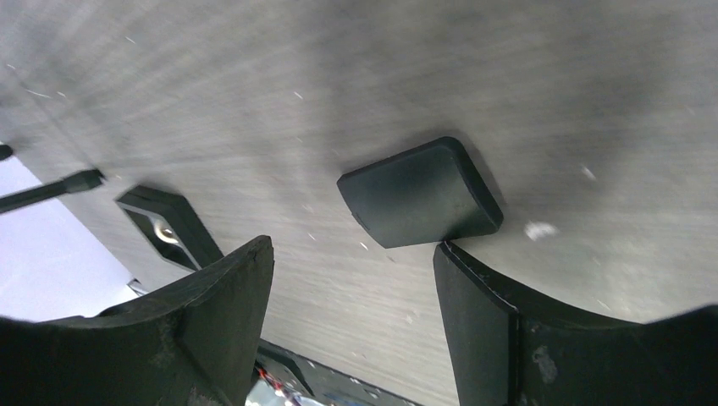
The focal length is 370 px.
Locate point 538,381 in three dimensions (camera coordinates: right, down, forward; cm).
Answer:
(3.1, 3.1, 6.3)

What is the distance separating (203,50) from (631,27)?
0.144m

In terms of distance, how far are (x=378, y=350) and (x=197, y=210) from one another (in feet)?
0.528

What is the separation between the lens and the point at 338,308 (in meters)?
0.244

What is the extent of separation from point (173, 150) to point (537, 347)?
0.719 feet

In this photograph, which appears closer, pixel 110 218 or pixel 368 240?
pixel 368 240

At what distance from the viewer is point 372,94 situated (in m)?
0.120

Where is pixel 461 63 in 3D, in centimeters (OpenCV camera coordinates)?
(2.7, -3.8, 9.9)

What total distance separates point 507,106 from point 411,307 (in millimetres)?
125

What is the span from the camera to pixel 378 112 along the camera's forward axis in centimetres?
12.4

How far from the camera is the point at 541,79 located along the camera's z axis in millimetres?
91

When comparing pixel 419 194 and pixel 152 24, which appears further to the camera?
pixel 152 24

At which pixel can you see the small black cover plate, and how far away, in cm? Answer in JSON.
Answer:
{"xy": [419, 193], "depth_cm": 13.0}

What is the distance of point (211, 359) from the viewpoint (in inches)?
3.35

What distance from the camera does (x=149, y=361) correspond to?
60 millimetres

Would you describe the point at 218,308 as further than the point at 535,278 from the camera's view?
No

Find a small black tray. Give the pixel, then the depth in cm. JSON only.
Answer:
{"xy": [169, 227], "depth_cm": 25.5}

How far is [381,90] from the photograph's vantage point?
4.63 inches

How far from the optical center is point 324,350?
31.7cm
